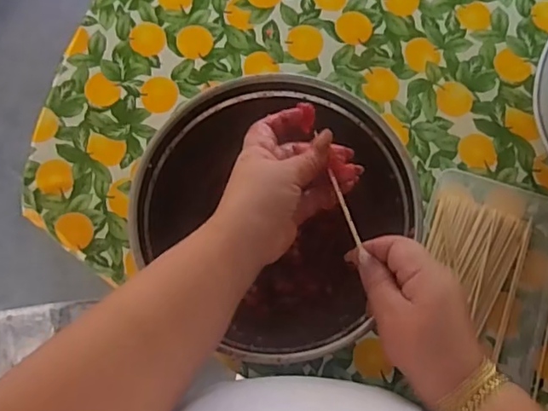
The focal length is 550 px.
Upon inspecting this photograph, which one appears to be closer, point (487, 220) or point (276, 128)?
point (276, 128)

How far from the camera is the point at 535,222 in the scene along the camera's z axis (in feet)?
2.170

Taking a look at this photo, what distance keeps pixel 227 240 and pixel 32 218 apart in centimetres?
39.5

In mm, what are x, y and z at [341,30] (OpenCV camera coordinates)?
(89, -231, 721)

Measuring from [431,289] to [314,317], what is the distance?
0.239 metres

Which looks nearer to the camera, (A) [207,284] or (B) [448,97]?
(A) [207,284]

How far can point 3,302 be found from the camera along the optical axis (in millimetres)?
1379

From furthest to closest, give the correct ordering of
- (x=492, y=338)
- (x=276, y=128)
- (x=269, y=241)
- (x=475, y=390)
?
(x=492, y=338)
(x=276, y=128)
(x=269, y=241)
(x=475, y=390)

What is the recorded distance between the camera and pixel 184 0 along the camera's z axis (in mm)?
737

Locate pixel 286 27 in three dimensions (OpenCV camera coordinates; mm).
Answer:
(17, -234, 723)

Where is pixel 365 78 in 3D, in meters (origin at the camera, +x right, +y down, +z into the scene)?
(0.118, -0.163, 0.704)

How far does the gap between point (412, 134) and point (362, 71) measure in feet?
0.343

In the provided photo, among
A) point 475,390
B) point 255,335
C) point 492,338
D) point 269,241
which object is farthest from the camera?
point 492,338

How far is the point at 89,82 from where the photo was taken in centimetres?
71.8

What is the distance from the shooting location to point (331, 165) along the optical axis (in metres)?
0.463

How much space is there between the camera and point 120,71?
719 mm

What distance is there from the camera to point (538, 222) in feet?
2.169

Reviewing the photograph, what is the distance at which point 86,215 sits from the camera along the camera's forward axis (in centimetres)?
67.7

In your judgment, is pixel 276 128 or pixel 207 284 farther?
pixel 276 128

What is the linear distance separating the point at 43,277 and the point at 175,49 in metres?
0.945

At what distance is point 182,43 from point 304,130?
0.302 metres

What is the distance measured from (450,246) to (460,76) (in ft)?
0.744

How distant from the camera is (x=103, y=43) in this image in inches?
28.67
